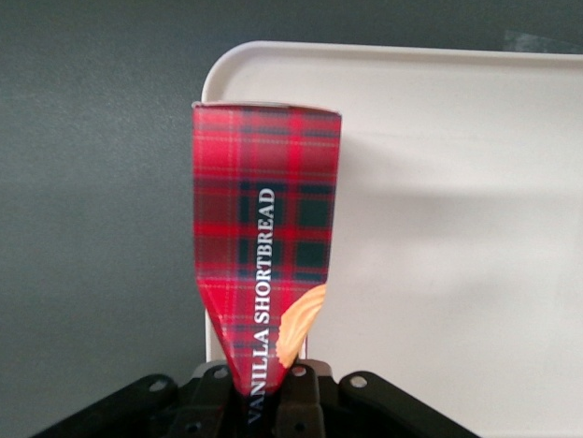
Report the depth value at the beige tray @ [457, 229]. Measure in m.
0.241m

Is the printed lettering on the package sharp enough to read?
Yes, most of the lettering is clear enough to read.

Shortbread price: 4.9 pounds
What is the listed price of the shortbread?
4.9 pounds

What depth does the camera see the spot at pixel [267, 50] at, in m?
0.215m

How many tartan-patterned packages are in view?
There is one tartan-patterned package.

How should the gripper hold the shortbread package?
Gently, so it isn't crushed

